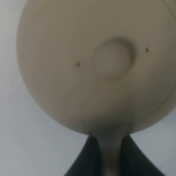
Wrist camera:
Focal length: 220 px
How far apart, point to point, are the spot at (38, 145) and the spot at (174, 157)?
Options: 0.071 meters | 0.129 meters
0.129 meters
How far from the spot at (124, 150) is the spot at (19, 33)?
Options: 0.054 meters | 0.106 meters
0.106 meters
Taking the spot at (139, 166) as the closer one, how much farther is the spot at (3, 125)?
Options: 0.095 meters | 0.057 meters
0.095 meters
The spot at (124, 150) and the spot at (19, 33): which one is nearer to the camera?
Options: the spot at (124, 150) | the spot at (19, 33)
the spot at (124, 150)
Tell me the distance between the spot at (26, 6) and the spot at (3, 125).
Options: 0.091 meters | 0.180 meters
0.091 meters
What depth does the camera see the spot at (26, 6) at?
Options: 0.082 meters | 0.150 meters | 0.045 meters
0.150 meters
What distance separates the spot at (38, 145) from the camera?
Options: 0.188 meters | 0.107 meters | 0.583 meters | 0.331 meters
0.188 meters
